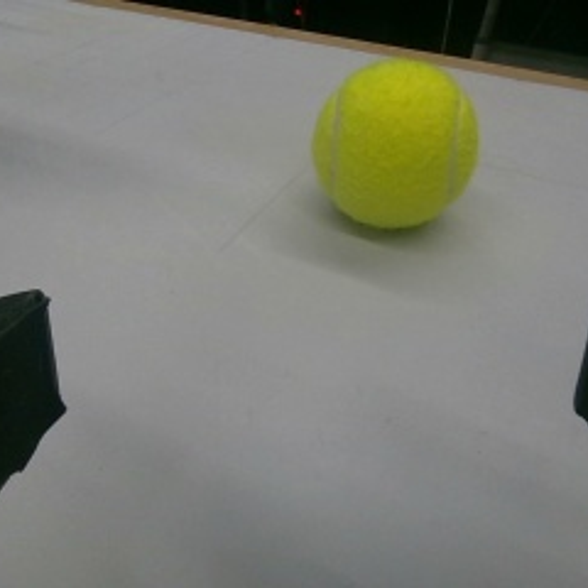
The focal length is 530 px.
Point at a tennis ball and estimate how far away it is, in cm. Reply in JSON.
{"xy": [395, 128], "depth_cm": 18.6}
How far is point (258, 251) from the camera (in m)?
0.216
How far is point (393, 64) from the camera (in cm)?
19.7
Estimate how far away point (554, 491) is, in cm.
14.0
